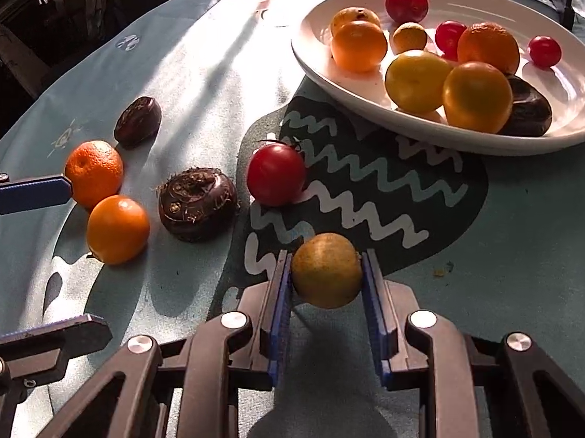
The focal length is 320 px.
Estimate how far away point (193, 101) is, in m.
0.232
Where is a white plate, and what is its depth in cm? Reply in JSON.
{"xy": [576, 88], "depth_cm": 18.9}
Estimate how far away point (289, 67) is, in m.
0.246
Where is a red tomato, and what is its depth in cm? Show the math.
Position in the image: (277, 167)
Edges: (271, 206), (280, 143)
Apparent size = √((280 - 271)² + (206 - 143)²) = 64 px
True size ≈ 3.2 cm
Depth = focal length × true size / apparent size = 320 × 3.2 / 64 = 16.0 cm
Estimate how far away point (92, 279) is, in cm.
13.9
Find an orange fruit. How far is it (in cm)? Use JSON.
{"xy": [119, 221], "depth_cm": 13.3}
